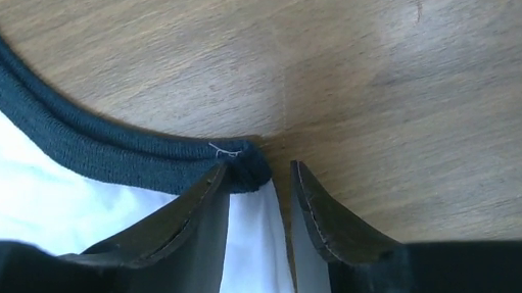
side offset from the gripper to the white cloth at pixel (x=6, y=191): 0.11 m left.
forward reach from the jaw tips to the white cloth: 0.01 m.
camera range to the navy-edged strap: 0.17 m.
